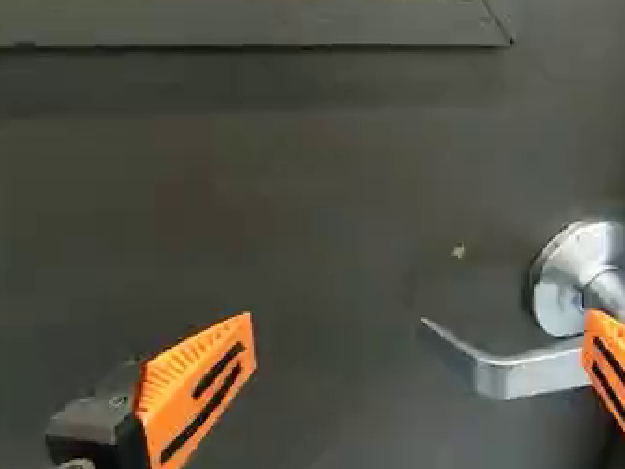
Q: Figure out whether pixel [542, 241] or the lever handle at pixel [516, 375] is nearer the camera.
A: the lever handle at pixel [516, 375]
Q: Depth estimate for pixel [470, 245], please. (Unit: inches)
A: Close to 9.5 in.
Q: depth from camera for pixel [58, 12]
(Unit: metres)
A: Maybe 0.174 m.
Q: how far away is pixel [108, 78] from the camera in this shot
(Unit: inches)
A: About 7.5 in from the camera.
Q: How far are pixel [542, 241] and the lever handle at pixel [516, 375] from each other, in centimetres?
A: Best guess: 8.9 cm.
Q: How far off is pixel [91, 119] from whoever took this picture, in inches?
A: Depth: 7.8 in.
